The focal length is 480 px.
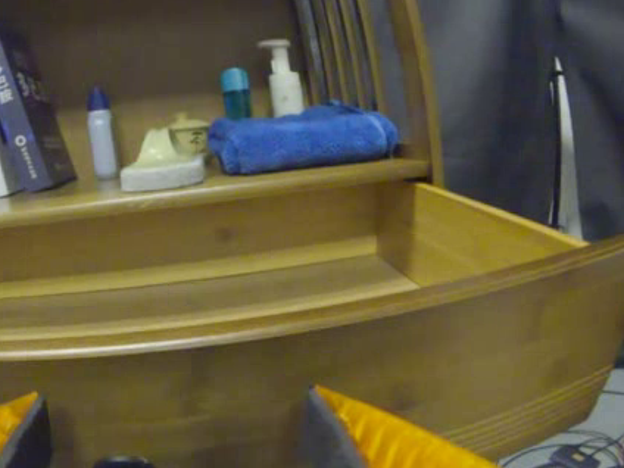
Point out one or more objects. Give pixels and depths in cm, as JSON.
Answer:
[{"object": "white pump bottle", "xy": [283, 80], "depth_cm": 63.9}, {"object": "small white-and-blue bottle", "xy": [102, 131], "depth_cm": 57.7}, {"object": "pale tape dispenser", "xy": [165, 156], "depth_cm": 40.2}, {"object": "folded blue towel", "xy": [300, 136], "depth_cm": 44.7}]

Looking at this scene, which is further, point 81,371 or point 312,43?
point 312,43

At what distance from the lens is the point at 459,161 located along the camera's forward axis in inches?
37.41

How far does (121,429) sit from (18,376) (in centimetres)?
4.5

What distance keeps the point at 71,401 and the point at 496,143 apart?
1.004 meters

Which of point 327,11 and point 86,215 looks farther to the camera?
point 327,11

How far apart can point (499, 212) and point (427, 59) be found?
0.183 m

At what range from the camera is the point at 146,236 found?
0.482 meters

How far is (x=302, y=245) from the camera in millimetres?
534

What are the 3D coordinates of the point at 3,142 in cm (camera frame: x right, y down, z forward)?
(-37.0, -13.1, 49.1)

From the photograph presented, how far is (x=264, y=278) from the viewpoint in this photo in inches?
19.94

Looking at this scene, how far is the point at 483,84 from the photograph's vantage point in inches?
36.62

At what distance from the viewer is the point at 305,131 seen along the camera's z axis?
17.72 inches

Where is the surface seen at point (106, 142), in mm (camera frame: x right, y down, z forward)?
(-266, -141, 583)

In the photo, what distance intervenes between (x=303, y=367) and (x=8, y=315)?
385 mm

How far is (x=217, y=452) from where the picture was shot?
6.65 inches

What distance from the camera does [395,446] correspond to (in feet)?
0.397

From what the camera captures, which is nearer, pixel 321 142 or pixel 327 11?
pixel 321 142
